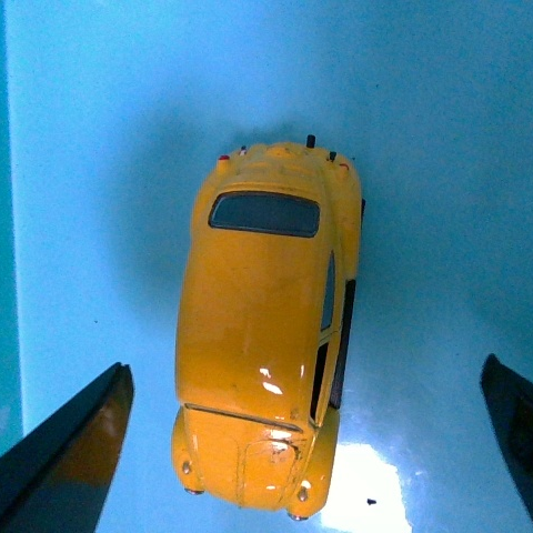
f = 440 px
[INFO] the toy actual length: 91 millimetres
[INFO] depth of the toy: 93 millimetres
